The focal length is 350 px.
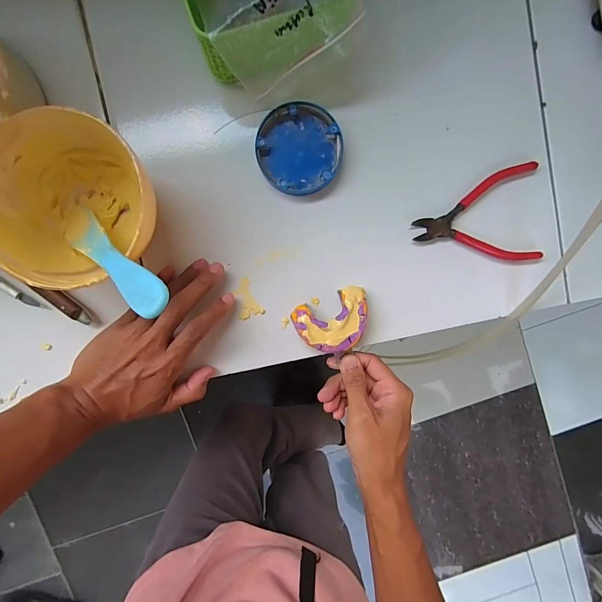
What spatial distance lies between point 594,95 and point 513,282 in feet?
0.64

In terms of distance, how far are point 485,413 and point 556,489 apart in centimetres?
38.7

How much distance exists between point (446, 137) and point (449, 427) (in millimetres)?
1116

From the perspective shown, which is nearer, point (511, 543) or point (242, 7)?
point (242, 7)

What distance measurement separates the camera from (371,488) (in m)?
0.30

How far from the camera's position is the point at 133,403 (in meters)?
0.30

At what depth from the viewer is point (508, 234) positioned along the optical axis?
33.5 centimetres

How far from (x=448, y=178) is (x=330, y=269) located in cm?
13.9

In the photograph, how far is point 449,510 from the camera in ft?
4.03

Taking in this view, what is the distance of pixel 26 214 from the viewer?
0.889 ft

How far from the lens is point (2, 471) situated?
0.21m

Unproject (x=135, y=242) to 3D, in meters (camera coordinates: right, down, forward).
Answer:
(-0.116, -0.041, 0.241)

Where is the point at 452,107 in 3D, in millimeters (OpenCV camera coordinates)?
(144, -184, 328)

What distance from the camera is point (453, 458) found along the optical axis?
1209 millimetres

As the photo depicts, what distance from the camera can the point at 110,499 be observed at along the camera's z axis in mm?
1247

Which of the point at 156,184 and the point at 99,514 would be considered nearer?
the point at 156,184

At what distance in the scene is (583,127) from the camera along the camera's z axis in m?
0.35

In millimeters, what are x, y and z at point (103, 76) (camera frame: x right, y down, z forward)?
(-178, -202, 312)

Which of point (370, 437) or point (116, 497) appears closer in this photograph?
point (370, 437)

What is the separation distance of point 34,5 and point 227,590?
0.62 m

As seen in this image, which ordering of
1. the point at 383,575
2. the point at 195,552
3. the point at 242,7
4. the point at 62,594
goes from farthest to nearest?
1. the point at 62,594
2. the point at 195,552
3. the point at 383,575
4. the point at 242,7

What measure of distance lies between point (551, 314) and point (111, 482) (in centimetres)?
195.6

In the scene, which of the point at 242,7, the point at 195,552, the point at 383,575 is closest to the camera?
the point at 242,7
